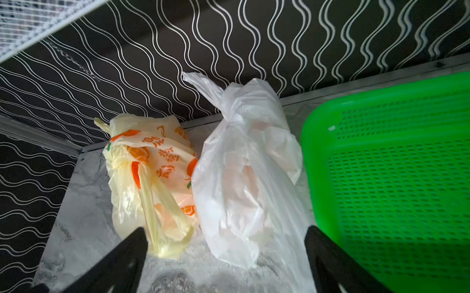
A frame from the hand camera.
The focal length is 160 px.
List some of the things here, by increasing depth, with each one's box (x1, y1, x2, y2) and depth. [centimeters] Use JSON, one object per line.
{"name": "white plastic bag", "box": [183, 73, 315, 292], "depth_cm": 20.6}
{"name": "yellow plastic bag", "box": [95, 114, 199, 258], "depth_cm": 25.3}

